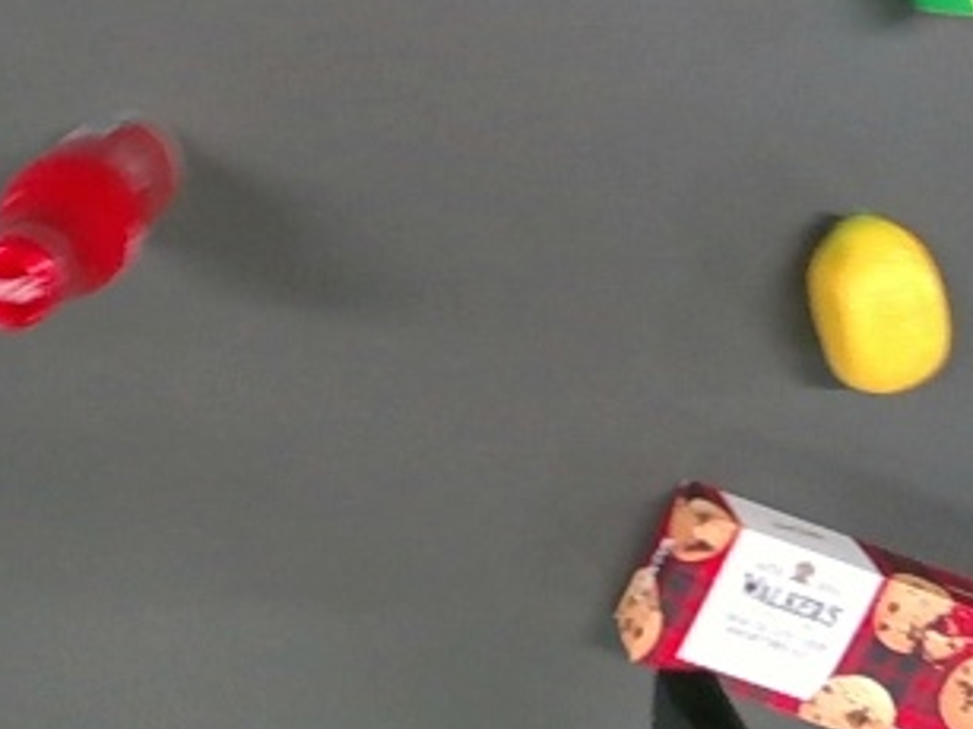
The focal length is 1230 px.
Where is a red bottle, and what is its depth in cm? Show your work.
Location: (71, 223)
Edges: (19, 173), (118, 272)
Span in the image = sqrt((118 - 19)^2 + (272 - 173)^2) = 140 px
Real span: about 5.0 cm
Distance = focal length * real span / span in the image = 1230 * 5.0 / 140 = 43.9 cm
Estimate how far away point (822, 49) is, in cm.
55.0
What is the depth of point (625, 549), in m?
0.613
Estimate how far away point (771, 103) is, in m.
0.556
